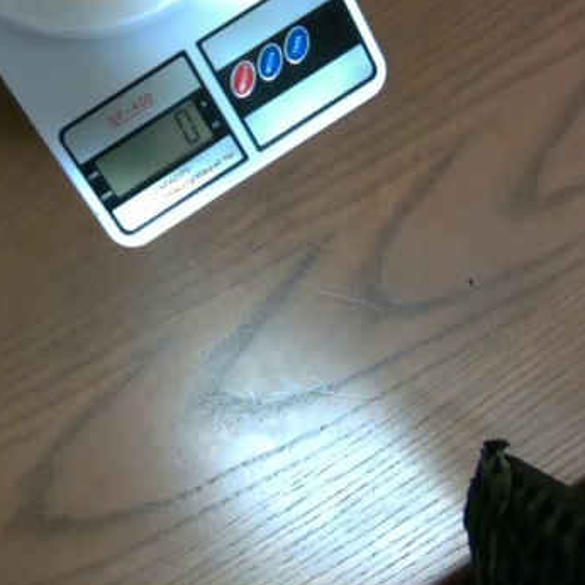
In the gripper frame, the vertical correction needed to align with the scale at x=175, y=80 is 48 mm up.
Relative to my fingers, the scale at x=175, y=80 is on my left.
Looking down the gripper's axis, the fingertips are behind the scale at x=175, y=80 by 188 mm.
